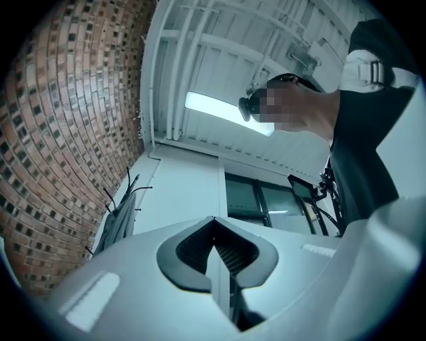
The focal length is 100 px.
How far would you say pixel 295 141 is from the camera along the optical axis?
1.781 m

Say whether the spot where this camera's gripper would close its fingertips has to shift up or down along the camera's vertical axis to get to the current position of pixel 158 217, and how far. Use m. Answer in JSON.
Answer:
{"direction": "down", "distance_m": 0.478}

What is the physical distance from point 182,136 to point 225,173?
3.827 ft

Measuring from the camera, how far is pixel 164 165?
1.429m

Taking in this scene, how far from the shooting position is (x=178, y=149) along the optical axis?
177.2 centimetres

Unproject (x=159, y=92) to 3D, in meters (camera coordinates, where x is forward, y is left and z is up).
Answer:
(1.252, 0.847, 1.189)

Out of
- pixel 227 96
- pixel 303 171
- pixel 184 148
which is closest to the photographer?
pixel 227 96

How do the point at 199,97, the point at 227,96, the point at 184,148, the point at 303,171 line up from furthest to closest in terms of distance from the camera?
the point at 303,171 → the point at 184,148 → the point at 227,96 → the point at 199,97

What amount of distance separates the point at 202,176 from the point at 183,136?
2.960 feet

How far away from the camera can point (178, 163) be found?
5.072 ft

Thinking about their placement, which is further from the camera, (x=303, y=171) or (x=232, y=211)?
(x=303, y=171)

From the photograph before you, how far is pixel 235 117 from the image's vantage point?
1135 millimetres

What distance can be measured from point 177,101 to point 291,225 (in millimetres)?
3091

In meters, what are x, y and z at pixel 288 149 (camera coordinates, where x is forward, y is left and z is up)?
(1.937, -1.656, 0.421)

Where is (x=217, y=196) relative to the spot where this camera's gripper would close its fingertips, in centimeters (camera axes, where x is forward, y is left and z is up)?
(124.6, -3.9, -33.2)

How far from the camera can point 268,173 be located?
2.175 metres

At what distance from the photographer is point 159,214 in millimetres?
958

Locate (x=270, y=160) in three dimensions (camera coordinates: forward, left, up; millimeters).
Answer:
(2185, -1318, 191)

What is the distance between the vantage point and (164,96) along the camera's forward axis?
1.307 metres

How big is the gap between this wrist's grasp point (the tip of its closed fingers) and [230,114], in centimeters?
124.2

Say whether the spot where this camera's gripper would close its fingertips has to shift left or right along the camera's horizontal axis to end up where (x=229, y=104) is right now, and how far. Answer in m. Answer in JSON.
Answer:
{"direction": "right", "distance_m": 0.177}

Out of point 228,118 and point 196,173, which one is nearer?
point 228,118

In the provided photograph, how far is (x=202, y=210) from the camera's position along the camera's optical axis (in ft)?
3.792

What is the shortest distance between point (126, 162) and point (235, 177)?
1.986 meters

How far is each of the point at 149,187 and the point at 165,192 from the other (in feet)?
1.217

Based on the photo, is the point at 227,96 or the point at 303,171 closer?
the point at 227,96

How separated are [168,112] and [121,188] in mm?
1188
